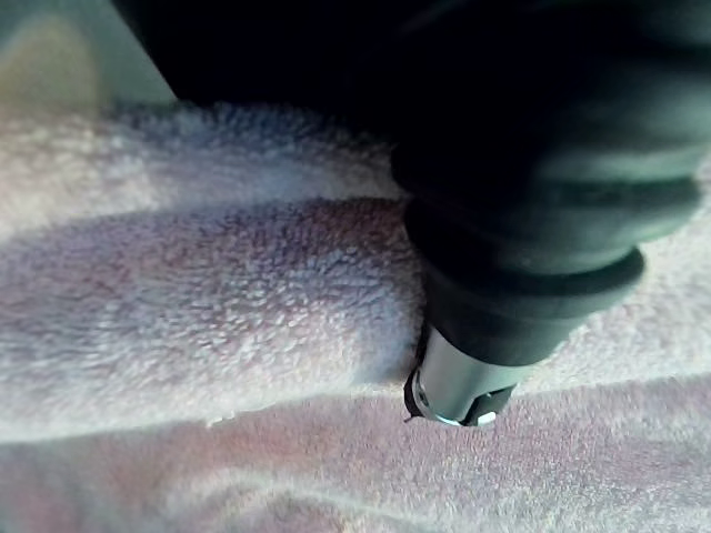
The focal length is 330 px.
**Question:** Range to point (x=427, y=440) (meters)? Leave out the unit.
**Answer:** 0.127

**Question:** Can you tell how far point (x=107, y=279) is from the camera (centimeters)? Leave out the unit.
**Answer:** 9.8

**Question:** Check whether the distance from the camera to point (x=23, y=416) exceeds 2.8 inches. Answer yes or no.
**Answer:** Yes.

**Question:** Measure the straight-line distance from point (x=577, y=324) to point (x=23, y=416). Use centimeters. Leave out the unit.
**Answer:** 15.9

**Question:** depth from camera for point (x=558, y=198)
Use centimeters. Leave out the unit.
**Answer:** 6.7

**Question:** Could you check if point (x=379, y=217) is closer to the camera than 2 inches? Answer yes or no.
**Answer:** No.

